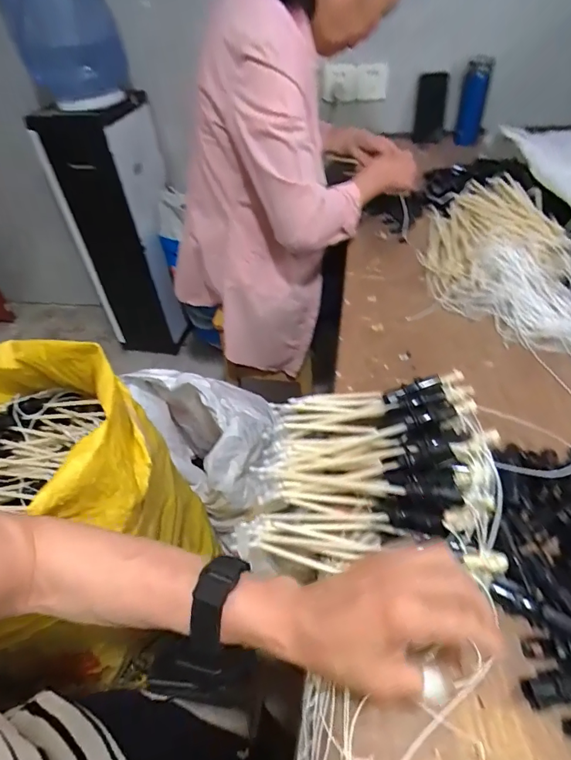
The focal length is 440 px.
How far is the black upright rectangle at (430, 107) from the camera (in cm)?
123.6
